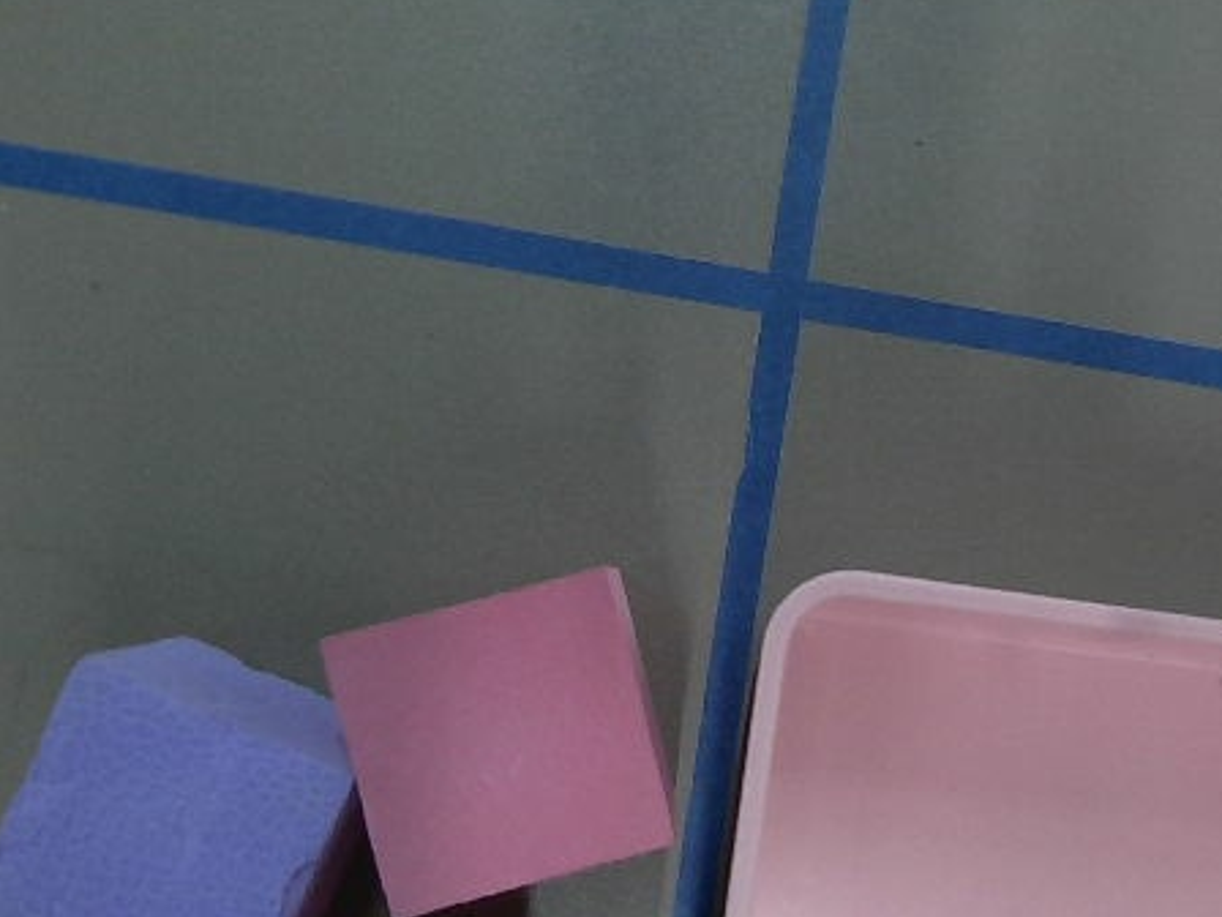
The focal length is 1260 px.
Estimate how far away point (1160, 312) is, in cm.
32.6
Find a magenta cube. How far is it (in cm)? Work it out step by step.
Position in the image: (495, 713)
Opposite edges: (359, 779), (650, 705)
Size in the image = sqrt((650 - 359)^2 + (779 - 705)^2) = 300 px
Physical size: about 6.1 cm
Depth = focal length * physical size / size in the image = 1260 * 6.1 / 300 = 25.6 cm
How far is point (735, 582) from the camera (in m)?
0.320
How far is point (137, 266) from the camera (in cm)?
30.3
